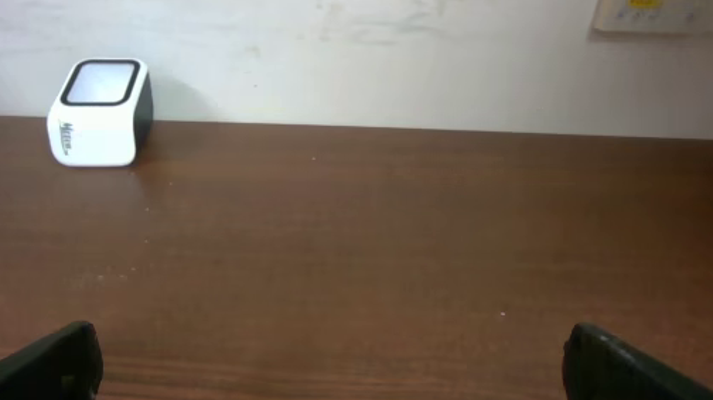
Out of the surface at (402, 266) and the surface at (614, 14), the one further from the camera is the surface at (614, 14).
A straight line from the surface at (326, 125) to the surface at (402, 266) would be 30.0cm long.
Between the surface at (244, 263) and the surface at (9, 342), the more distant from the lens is the surface at (244, 263).
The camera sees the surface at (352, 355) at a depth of 30.4cm.
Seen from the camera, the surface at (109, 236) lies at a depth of 38.7cm.
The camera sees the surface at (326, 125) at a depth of 62.6cm.
